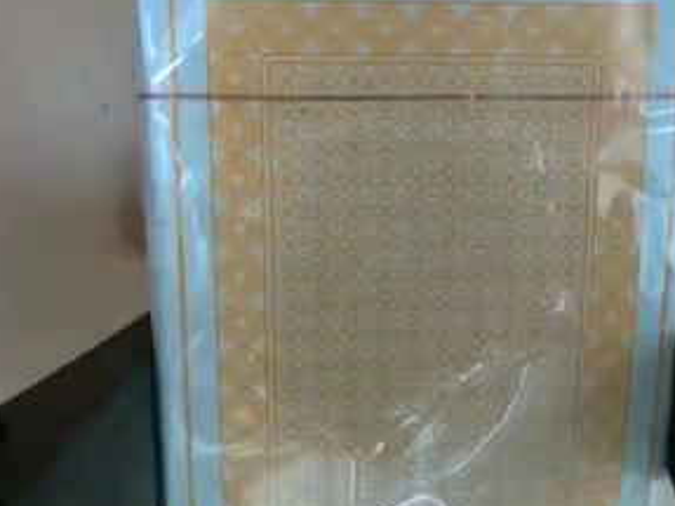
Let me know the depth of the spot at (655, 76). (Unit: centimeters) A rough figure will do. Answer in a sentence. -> The depth is 8 cm.
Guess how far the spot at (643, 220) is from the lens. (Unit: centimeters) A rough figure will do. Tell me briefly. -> Estimated at 9 cm.
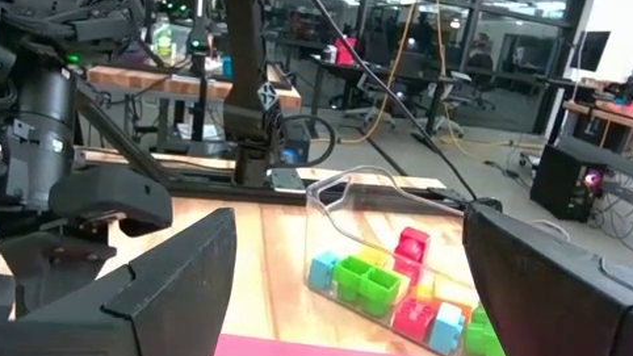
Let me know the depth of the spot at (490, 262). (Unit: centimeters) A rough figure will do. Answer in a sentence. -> The depth is 9 cm.
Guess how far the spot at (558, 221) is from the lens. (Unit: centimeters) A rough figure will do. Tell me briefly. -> Estimated at 311 cm.
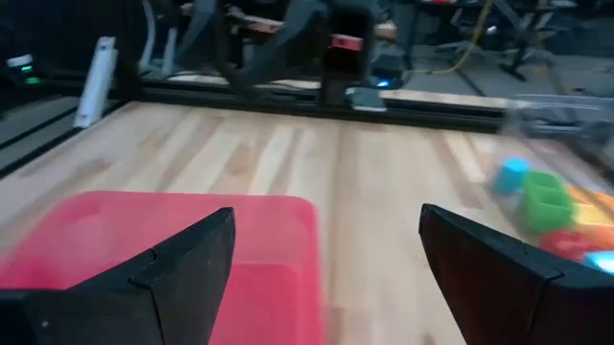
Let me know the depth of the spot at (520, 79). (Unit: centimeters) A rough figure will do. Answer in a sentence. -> The depth is 339 cm.
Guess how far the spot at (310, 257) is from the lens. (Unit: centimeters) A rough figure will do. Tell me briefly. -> Estimated at 28 cm.
